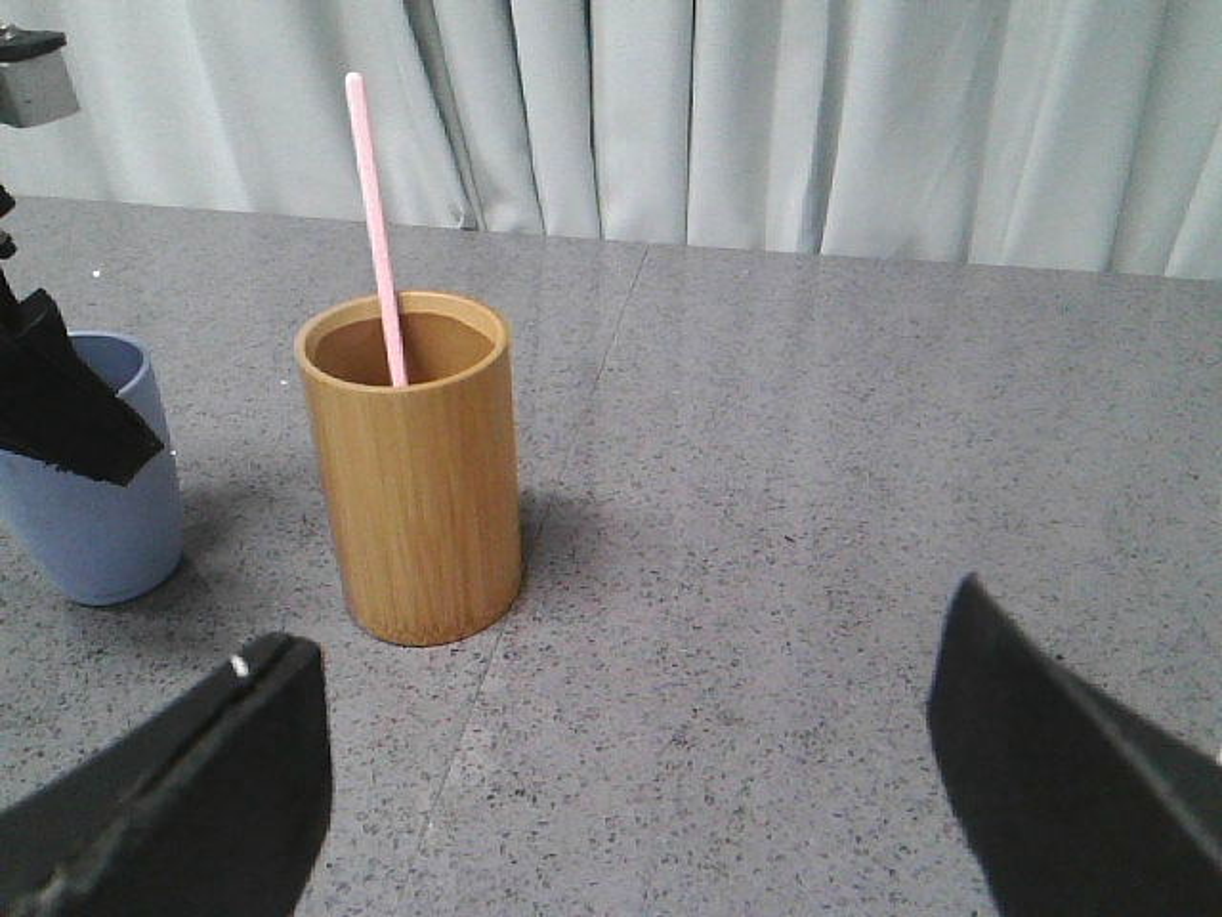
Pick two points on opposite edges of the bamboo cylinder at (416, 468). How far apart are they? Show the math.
True span ≈ 7.8 cm
Endpoints: (321, 481), (516, 456)
Span in pixels = sqrt((516 - 321)^2 + (481 - 456)^2) = 197 px
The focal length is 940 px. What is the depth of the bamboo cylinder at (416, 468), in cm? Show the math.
Distance from the camera = focal length * true span / span in pixels = 940 * 7.8 / 197 = 37.2 cm
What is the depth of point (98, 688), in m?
0.388
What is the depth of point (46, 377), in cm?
30.4
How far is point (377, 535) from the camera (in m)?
0.373
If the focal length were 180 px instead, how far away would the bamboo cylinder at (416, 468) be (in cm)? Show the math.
Distance from the camera = focal length * true span / span in pixels = 180 * 7.8 / 197 = 7.1 cm
